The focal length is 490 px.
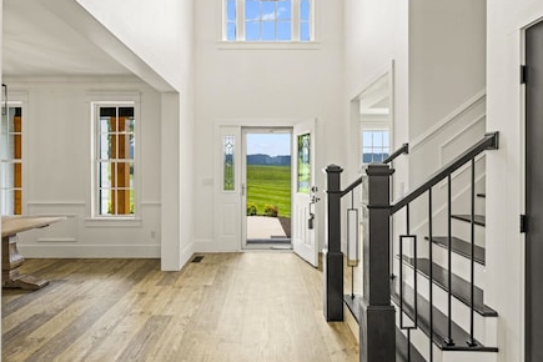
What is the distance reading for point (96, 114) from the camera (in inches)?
277

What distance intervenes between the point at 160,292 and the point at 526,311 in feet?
12.2

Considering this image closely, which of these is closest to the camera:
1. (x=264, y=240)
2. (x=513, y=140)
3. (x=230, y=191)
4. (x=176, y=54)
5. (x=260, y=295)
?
(x=513, y=140)

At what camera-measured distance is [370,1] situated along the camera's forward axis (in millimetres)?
5699

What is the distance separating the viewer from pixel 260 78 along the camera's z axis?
7.59 m

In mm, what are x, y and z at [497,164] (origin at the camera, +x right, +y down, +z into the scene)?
(1206, -91, 2614)

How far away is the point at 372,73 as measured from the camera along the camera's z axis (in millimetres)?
5550

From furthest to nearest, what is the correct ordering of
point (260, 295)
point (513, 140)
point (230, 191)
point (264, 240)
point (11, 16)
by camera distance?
point (264, 240) > point (230, 191) > point (260, 295) > point (11, 16) > point (513, 140)

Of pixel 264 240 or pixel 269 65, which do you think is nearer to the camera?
pixel 269 65

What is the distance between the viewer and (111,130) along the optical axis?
709cm

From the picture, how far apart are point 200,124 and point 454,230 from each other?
4.55 m

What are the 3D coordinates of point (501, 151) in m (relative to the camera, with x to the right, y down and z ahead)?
(1.21, -0.16, 2.58)

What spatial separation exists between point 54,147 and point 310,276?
160 inches

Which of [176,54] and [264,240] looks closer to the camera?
[176,54]

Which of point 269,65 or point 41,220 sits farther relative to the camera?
point 269,65

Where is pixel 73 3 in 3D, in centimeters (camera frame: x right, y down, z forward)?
(-114, -103, 276)

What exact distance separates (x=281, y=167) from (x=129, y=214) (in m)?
4.77

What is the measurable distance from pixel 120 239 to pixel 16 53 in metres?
2.90

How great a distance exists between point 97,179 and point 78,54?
2188 mm

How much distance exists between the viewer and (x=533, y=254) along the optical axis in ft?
7.58

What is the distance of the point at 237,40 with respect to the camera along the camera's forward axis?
7656 mm

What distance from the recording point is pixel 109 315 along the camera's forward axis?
14.4 ft

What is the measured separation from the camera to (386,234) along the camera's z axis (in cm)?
254
